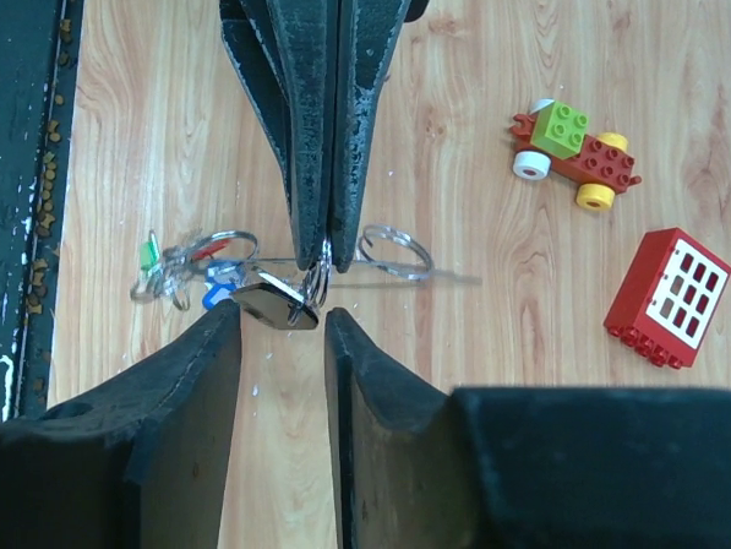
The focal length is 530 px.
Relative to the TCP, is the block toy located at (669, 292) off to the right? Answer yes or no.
Yes.
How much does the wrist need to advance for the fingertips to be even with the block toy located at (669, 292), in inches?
6.4 in from the fingertips.
